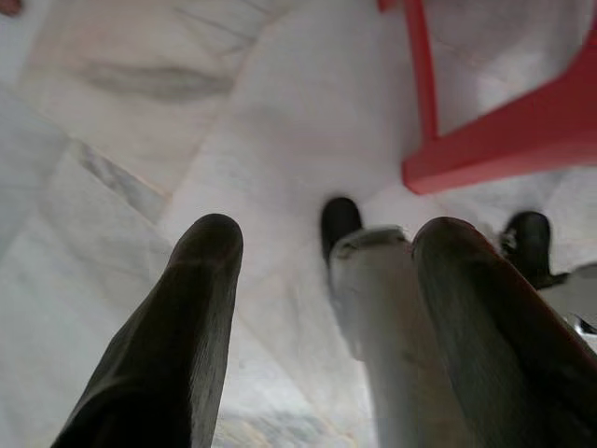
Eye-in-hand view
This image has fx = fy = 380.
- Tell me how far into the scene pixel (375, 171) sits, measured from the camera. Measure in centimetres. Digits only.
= 61.0
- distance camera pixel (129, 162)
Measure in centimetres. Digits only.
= 63.0
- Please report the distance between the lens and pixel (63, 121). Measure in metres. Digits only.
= 0.629
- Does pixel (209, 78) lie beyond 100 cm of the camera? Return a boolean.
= False
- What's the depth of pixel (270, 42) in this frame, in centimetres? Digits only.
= 59.6
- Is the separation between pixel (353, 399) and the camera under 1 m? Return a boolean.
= True
